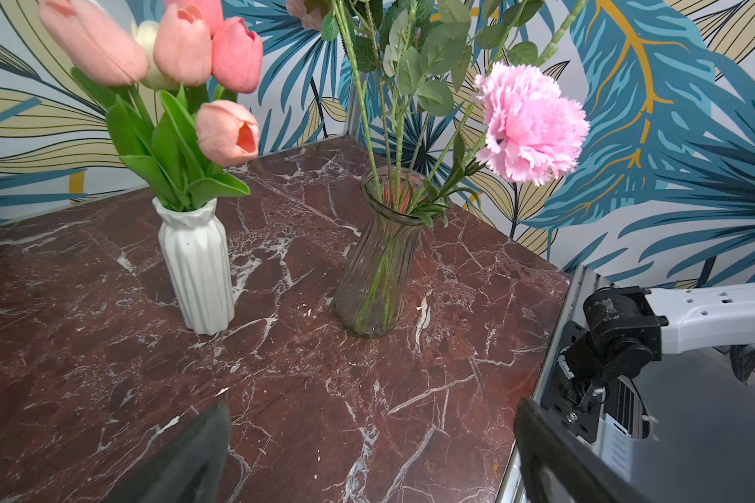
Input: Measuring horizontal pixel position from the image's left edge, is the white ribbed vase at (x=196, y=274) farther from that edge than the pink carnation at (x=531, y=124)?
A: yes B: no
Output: B
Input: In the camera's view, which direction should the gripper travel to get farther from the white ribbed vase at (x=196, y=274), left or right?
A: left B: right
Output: B
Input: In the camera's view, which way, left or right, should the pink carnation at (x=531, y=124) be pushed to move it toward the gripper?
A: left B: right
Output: A
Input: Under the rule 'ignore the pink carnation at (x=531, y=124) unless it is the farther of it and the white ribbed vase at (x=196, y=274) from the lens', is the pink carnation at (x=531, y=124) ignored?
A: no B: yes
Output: B
